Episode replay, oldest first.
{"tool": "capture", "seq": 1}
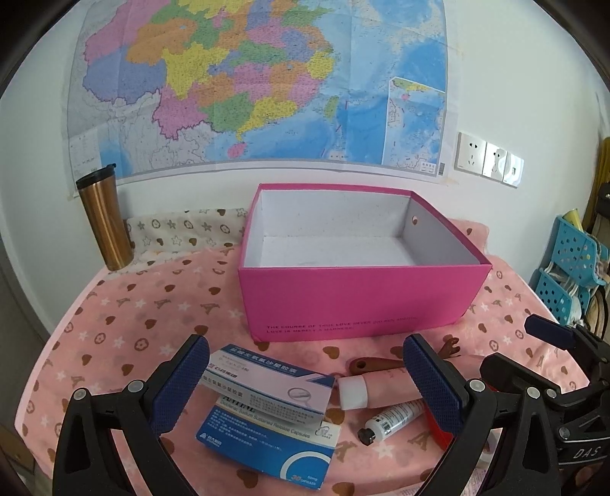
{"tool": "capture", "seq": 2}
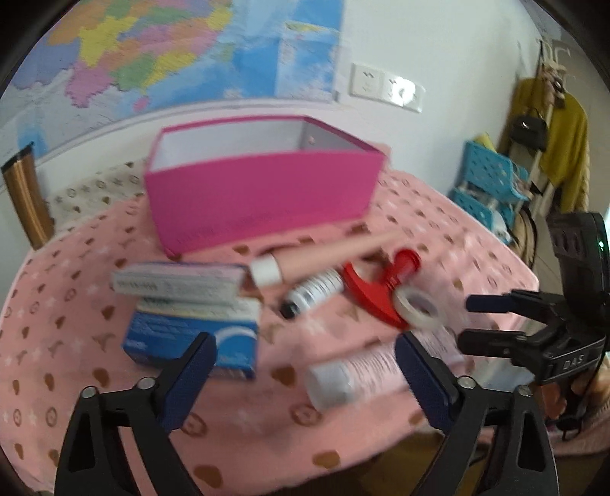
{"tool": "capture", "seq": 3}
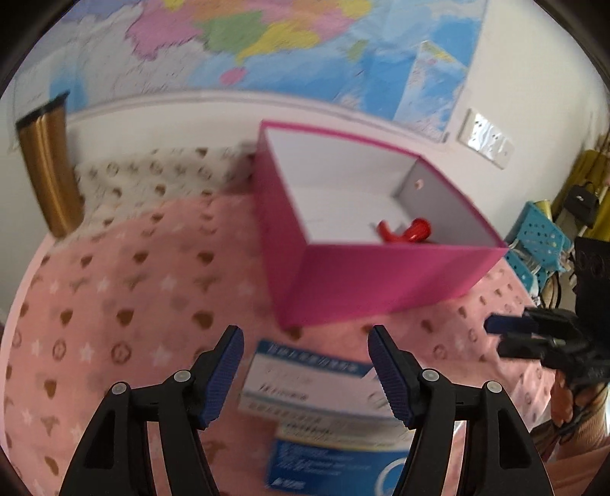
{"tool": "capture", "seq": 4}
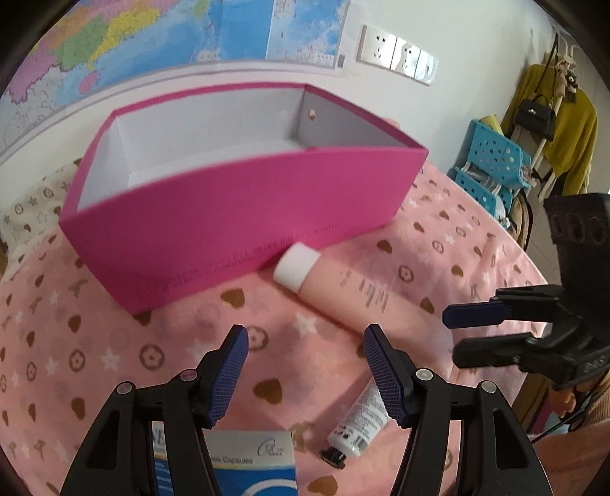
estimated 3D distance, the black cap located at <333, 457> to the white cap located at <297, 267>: 0.12 metres
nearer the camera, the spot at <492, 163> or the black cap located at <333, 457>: the black cap located at <333, 457>
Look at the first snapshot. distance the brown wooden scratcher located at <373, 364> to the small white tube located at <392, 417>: 0.06 metres
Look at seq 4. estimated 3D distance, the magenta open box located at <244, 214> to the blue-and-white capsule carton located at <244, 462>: 0.14 metres
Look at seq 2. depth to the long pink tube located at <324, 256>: 0.21 metres
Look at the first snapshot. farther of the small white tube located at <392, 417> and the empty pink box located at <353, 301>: the empty pink box
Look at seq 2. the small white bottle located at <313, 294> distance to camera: 0.19 metres
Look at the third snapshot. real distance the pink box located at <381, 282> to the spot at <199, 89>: 0.33 metres
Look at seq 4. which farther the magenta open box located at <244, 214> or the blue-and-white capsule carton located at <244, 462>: the magenta open box
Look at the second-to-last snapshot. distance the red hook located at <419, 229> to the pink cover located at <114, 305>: 0.38 metres
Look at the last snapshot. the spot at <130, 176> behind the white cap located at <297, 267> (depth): 0.07 metres
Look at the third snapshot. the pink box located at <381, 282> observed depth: 0.17 metres
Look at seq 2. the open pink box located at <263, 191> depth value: 0.23 metres
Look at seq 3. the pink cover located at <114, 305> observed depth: 0.16 metres
